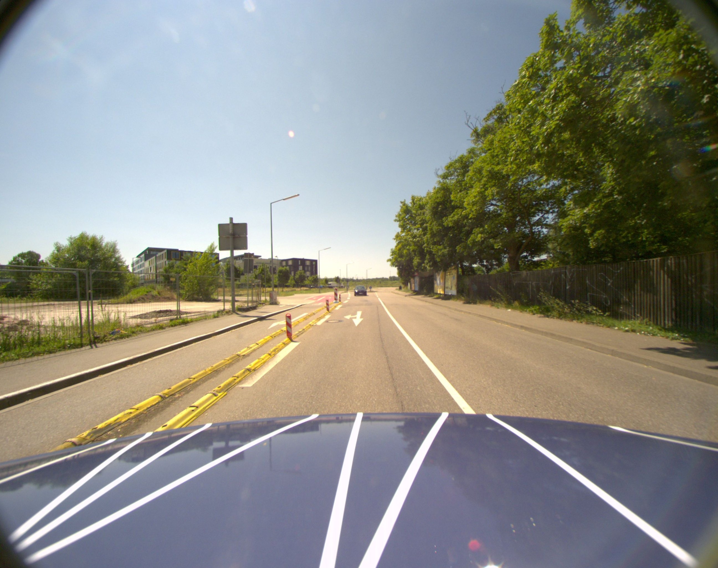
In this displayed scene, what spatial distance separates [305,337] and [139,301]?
2562 cm

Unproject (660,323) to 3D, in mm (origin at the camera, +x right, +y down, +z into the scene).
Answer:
(7953, 971, 6675)

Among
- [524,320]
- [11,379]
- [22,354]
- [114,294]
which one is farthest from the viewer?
[114,294]

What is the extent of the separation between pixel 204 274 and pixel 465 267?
87.9 feet

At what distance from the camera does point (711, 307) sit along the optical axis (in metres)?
5.69

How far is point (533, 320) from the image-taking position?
32.8 ft

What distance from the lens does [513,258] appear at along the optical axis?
15.0 metres

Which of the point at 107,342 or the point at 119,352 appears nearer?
the point at 119,352

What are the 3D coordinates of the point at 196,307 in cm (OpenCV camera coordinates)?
(-1337, 164, 2052)

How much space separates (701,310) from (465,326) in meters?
5.51

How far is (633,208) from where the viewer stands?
17.8ft

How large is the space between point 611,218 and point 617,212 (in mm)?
183

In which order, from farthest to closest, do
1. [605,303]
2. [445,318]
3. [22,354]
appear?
[445,318] → [605,303] → [22,354]

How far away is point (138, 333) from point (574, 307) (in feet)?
50.7

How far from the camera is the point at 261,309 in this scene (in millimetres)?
16817

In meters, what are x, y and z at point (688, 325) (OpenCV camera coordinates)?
(7.95, 0.94, 6.10)

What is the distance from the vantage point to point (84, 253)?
103ft

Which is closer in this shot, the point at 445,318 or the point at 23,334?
the point at 23,334

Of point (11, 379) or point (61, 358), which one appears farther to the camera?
point (61, 358)

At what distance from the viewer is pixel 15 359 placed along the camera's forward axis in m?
5.35

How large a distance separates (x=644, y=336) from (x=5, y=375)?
45.7 ft

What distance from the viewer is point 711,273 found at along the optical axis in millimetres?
5663

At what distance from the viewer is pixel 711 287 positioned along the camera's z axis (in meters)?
5.66
